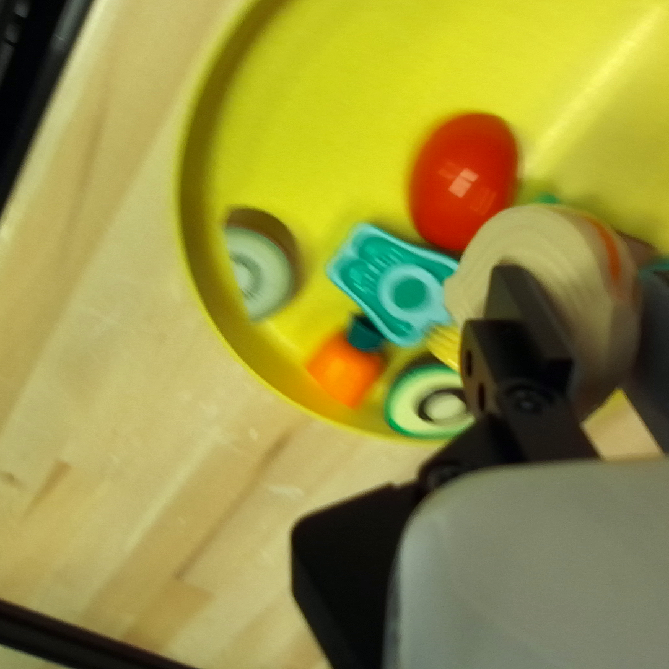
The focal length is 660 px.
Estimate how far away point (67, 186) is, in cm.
29.4
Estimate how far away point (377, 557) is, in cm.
9.2
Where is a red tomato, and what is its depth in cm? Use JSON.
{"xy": [464, 170], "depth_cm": 25.6}
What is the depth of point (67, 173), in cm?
29.0
